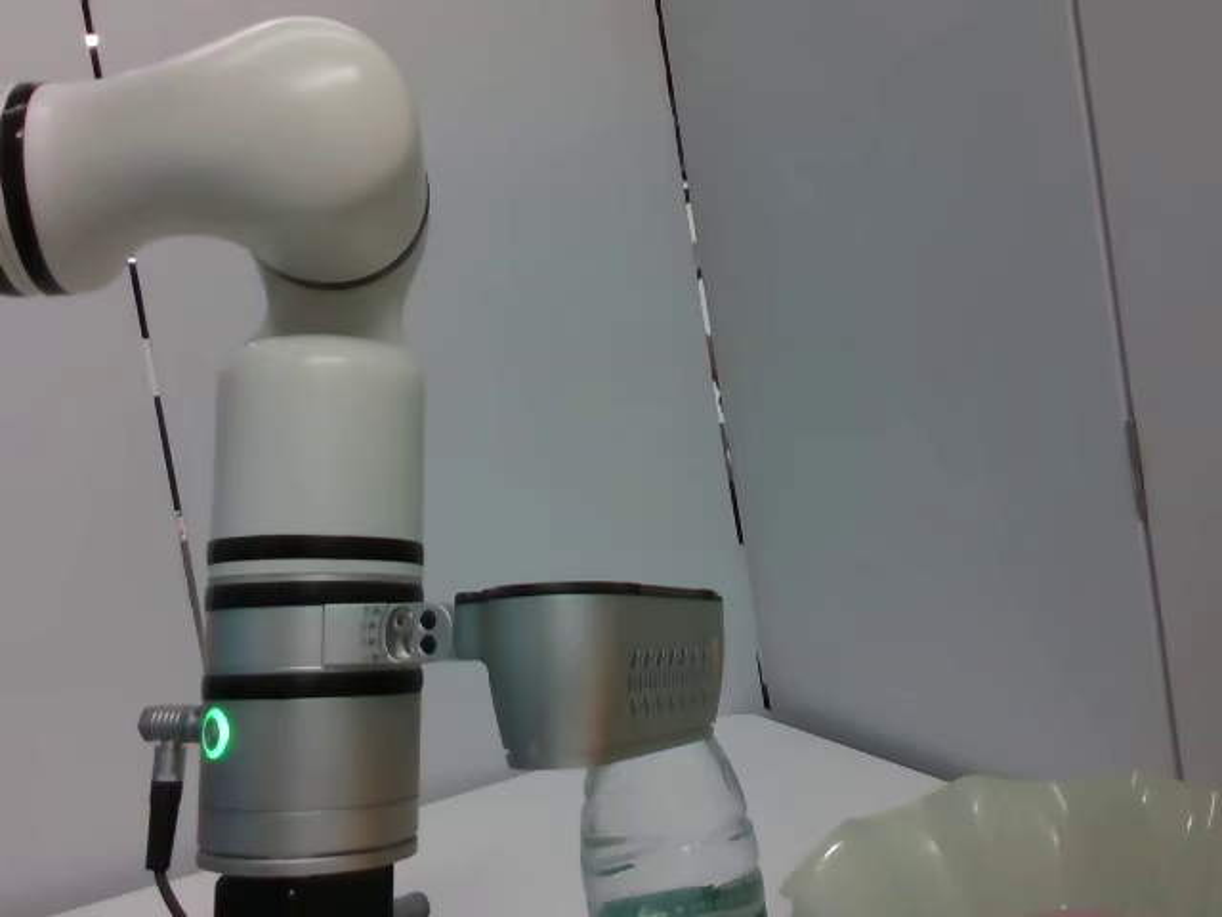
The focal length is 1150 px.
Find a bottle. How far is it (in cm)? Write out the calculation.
Location: (659, 853)
Edges: (581, 827), (753, 827)
Apparent size = 753 - 581 = 172 px
Actual size ≈ 5.7 cm
Depth = focal length × actual size / apparent size = 1150 × 5.7 / 172 = 38.1 cm
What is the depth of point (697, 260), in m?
0.897
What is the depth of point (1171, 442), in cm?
52.6
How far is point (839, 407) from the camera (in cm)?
75.8
